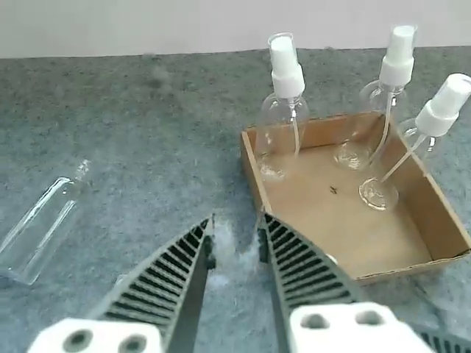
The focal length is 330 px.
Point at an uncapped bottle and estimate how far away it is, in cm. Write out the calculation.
Pixel: (41, 229)
Edges: (7, 276), (89, 162)
Apparent span = sqrt((89 - 7)**2 + (276 - 162)**2) = 140 px
Actual span ~ 11.6 cm
Depth = focal length * actual span / apparent span = 330 * 11.6 / 140 = 27.3 cm
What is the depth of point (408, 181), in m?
0.304
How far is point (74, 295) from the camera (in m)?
0.256
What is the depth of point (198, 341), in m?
0.242
